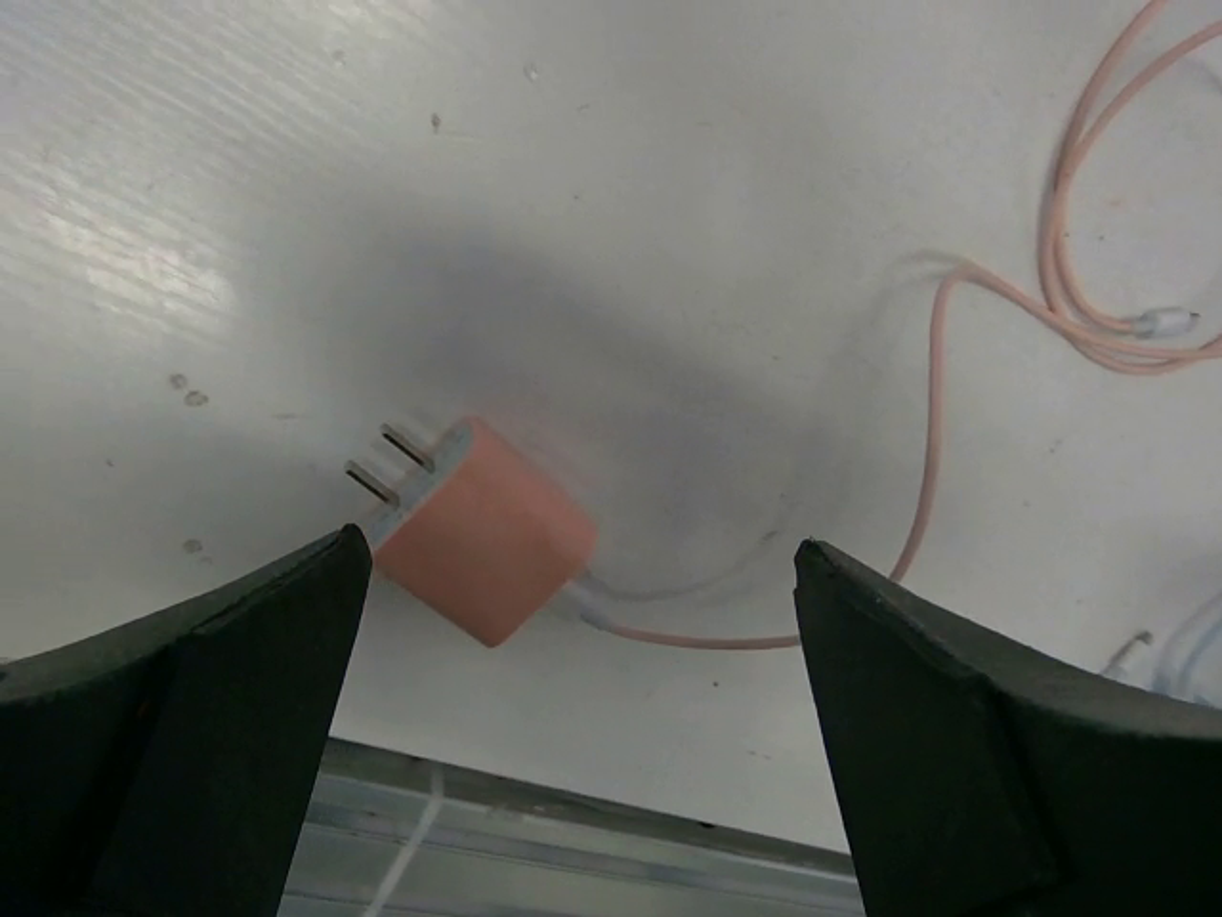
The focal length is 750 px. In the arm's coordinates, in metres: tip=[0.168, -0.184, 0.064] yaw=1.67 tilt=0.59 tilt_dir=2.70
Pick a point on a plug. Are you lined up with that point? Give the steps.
Plug: pixel (478, 533)
Going straight down, the gripper lands at: (532, 475)
Error right in the picture ≈ -0.015 m
Error up in the picture ≈ -0.010 m
Picture right, in the arm's axes = (cos(yaw), sin(yaw)) = (cos(1.67), sin(1.67)) = (-0.099, 0.995)
Picture up, in the arm's axes = (-sin(yaw), cos(yaw)) = (-0.995, -0.099)
Move = error right × picture right + error up × picture up = -0.015 × (-0.099, 0.995) + (-0.010) × (-0.995, -0.099) = (0.011, -0.014) m
New position = tip + move = (0.168, -0.184) + (0.011, -0.014) = (0.179, -0.198) m
Distance to move = √(0.011² + (-0.014)²) = 0.018 m
Lined up (within 0.02 m)? 0.018 < 0.02, so yes
